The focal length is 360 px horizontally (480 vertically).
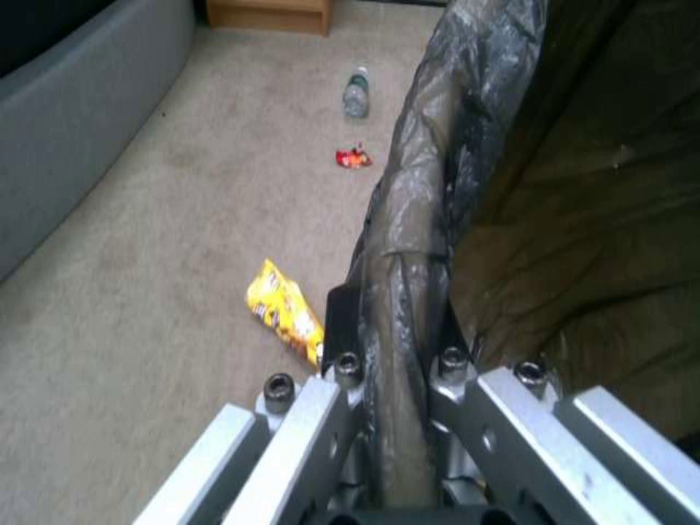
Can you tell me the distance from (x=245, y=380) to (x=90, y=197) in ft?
1.378

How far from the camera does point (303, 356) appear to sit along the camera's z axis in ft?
1.578

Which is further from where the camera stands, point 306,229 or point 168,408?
point 306,229

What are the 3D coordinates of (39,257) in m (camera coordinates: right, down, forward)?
(-0.460, -0.012, 0.536)

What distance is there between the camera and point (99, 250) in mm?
552

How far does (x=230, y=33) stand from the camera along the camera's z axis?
3.363ft

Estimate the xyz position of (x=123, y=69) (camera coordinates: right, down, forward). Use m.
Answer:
(-0.439, -0.294, 0.703)

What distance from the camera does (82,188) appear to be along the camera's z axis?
627 millimetres

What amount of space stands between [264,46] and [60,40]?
19.74 inches

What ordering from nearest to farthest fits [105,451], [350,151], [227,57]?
[105,451], [350,151], [227,57]

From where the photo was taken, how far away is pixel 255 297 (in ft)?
1.643

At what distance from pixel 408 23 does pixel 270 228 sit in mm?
851

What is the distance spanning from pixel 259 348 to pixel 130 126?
51.7cm

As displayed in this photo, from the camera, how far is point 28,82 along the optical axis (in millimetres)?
524

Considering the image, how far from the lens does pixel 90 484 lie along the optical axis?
0.368m

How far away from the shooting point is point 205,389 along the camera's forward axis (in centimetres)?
43.3

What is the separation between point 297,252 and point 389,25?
0.833 metres

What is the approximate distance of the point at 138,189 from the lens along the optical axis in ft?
2.093

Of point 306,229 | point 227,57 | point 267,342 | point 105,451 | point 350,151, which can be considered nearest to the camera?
point 105,451

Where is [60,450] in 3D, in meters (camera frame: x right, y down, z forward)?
(-0.306, 0.147, 0.382)

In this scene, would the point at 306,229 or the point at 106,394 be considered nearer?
the point at 106,394

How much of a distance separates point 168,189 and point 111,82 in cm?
20.7
